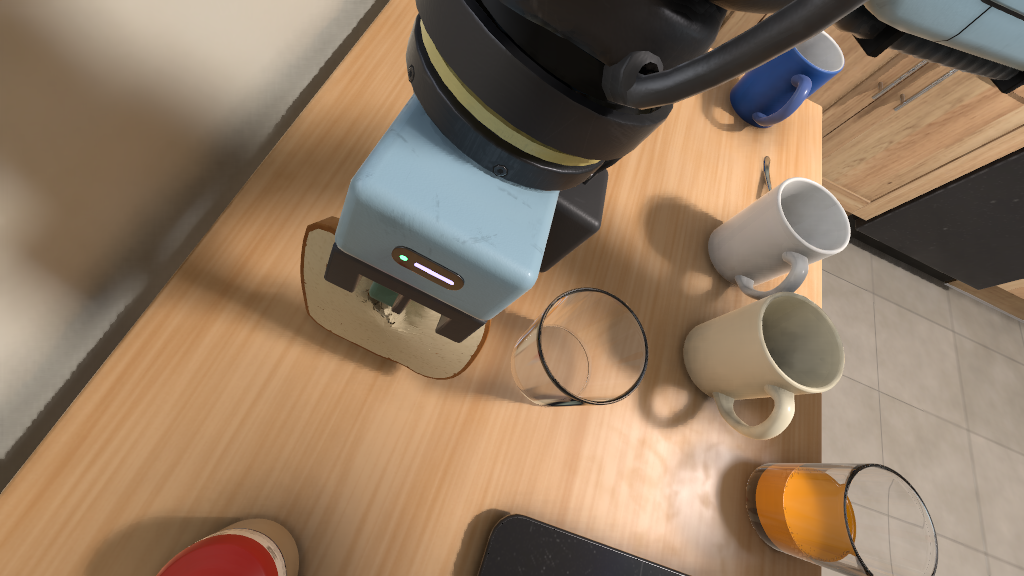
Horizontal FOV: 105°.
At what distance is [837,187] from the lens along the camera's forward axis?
55.21 inches

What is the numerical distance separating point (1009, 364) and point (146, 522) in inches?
105.17

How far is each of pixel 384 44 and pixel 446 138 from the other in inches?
16.26

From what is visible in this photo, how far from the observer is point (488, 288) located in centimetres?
9.9

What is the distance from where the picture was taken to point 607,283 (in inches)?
15.51

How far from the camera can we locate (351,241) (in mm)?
97

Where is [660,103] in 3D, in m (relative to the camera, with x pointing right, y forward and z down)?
(0.028, 0.075, -0.035)

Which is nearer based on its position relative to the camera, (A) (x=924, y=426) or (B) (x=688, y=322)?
(B) (x=688, y=322)

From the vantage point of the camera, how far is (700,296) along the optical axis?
0.417m

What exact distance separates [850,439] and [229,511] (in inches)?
67.31

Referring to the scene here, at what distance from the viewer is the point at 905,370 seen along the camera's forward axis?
4.861 ft

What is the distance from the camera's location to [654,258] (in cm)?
41.9

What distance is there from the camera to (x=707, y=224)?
0.455m

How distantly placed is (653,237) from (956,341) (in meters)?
2.036

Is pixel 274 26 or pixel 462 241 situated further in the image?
pixel 274 26

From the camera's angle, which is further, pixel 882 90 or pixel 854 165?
pixel 854 165

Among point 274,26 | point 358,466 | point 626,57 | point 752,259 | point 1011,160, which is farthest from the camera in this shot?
point 1011,160

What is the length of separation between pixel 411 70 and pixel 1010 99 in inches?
65.64

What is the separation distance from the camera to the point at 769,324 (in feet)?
1.196

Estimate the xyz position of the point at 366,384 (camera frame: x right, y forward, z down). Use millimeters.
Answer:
(-112, 307, 74)

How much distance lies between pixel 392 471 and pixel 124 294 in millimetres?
246

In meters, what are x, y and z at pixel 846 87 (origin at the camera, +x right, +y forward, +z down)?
(0.946, 1.128, -0.567)

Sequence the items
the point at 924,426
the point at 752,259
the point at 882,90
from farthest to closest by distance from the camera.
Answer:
the point at 924,426
the point at 882,90
the point at 752,259
